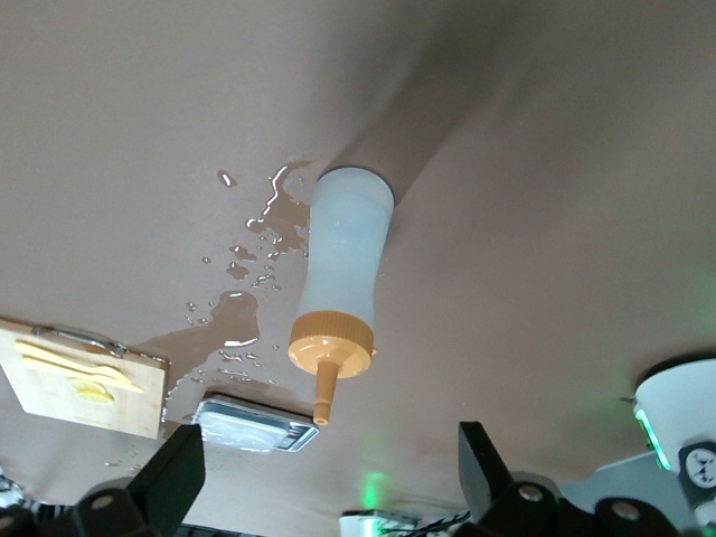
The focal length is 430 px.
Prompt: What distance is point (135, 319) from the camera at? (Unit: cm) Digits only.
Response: 56.0

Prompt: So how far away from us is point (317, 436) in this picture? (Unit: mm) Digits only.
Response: 827

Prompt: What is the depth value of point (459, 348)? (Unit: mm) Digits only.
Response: 548

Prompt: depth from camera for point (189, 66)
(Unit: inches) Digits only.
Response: 11.8

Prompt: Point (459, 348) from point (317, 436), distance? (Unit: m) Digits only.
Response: 0.412

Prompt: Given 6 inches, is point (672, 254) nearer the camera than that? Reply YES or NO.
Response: NO

